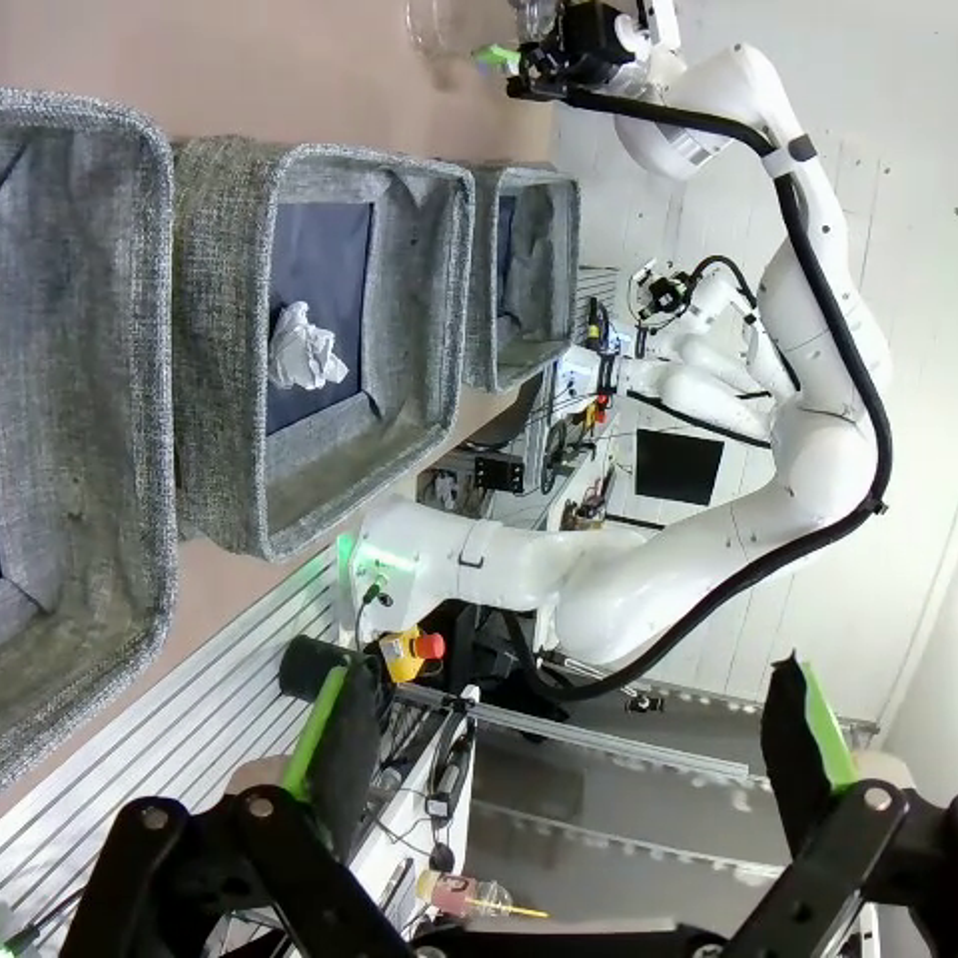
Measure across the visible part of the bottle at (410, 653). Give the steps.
Real size ≈ 9.4 cm
Edge pixels: (385, 664), (442, 640)
Apparent size = sqrt((442 - 385)^2 + (664 - 640)^2) = 62 px
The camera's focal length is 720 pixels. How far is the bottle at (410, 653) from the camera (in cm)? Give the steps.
Depth = focal length * real size / apparent size = 720 * 9.4 / 62 = 109.2 cm
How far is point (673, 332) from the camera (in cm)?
200.8
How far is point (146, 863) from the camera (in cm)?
7.8
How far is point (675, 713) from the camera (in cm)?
417.3
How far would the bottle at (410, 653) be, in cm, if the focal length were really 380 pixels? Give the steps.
Depth = focal length * real size / apparent size = 380 * 9.4 / 62 = 57.6 cm
